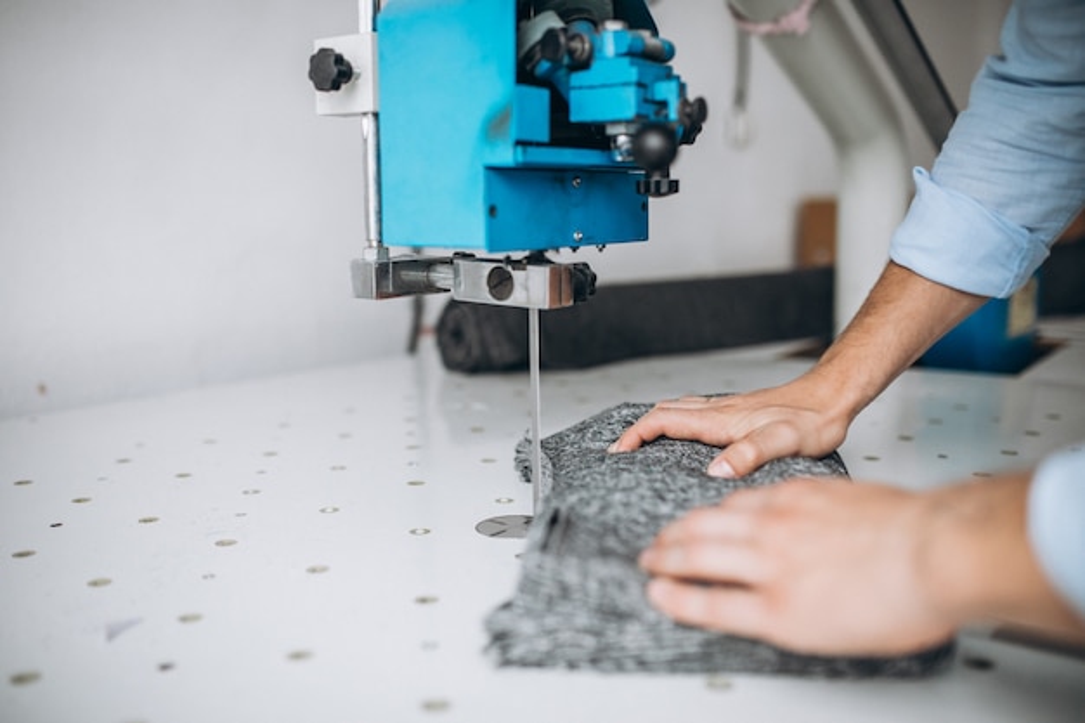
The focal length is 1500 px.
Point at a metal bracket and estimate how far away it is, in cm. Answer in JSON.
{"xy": [474, 280], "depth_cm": 106.4}
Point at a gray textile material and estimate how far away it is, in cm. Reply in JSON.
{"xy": [607, 574], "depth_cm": 90.4}
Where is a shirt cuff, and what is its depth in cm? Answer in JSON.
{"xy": [964, 243], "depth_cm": 111.5}
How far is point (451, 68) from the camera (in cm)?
101.6
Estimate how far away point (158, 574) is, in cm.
107.5
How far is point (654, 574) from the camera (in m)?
0.906
